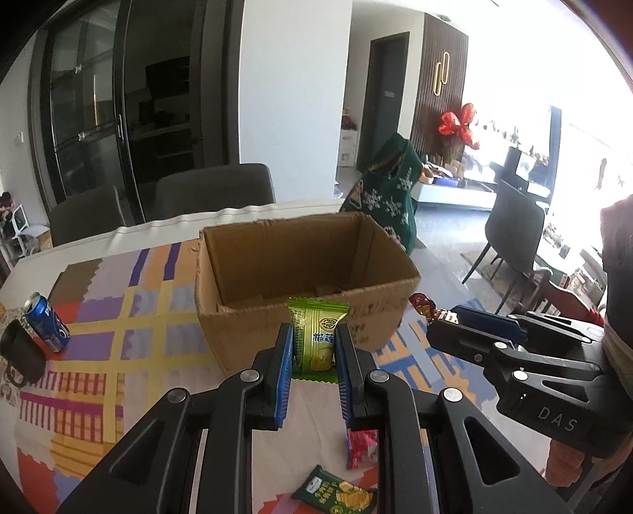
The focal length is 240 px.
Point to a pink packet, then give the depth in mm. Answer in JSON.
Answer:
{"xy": [362, 447], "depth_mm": 220}

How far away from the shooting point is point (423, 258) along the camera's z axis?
20.77 inches

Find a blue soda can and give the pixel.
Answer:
[46,328]

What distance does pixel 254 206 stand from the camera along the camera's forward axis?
698mm

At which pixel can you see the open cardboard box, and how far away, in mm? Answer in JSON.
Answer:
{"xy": [305, 273], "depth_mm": 386}

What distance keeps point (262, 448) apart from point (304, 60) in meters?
1.523

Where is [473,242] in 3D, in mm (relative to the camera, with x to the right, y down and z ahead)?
(1627, -267, 2084)

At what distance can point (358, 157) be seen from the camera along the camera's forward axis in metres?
3.424

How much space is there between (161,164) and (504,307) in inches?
159.50

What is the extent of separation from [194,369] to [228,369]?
8.2 cm

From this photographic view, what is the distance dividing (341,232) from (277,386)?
297 mm

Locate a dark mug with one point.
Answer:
(20, 356)

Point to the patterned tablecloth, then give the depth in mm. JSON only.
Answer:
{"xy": [119, 356], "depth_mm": 279}

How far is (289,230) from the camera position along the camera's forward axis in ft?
1.071

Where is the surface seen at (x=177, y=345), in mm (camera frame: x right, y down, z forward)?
(-209, 117, 317)

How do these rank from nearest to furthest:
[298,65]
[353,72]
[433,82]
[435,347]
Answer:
[435,347] → [298,65] → [433,82] → [353,72]

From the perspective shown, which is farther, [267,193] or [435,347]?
[267,193]

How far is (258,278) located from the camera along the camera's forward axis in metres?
0.365

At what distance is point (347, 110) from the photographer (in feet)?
10.695

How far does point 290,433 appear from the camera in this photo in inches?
9.50

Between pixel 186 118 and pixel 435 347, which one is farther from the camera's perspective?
pixel 186 118

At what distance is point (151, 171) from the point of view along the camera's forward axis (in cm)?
259.0

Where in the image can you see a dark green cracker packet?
[336,494]
